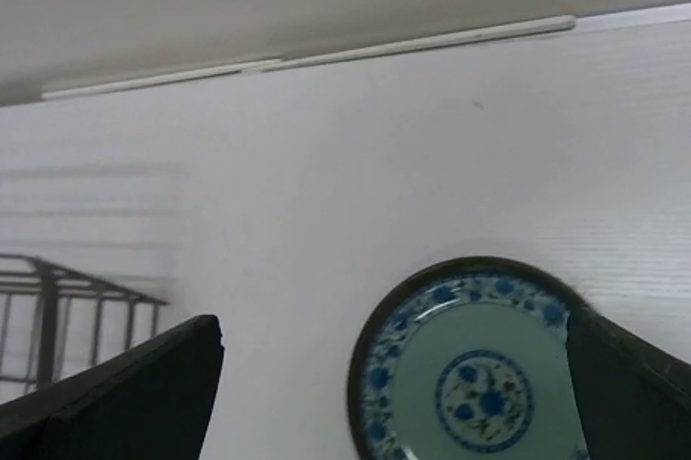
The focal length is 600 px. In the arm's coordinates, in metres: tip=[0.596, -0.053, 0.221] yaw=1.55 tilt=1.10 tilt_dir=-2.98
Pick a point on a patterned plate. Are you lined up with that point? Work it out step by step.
Patterned plate: pixel (466, 428)
Going straight down, the gripper lands at: (521, 345)
Offset right in the image ≈ -0.032 m
Offset up in the image ≈ -0.045 m
Image right, in the arm's axes = (cos(yaw), sin(yaw)) = (cos(1.55), sin(1.55)) = (0.021, 1.000)
Image up, in the arm's axes = (-sin(yaw), cos(yaw)) = (-1.000, 0.021)
Move = offset right · image right + offset up · image up = -0.032 · (0.021, 1.000) + (-0.045) · (-1.000, 0.021) = (0.044, -0.033) m
Target = tip + move = (0.596, -0.053) + (0.044, -0.033) = (0.640, -0.086) m
Length of the move = √(0.044² + (-0.033)²) = 0.055 m
Lined up (within 0.02 m)? 0.055 ≥ 0.02, so no
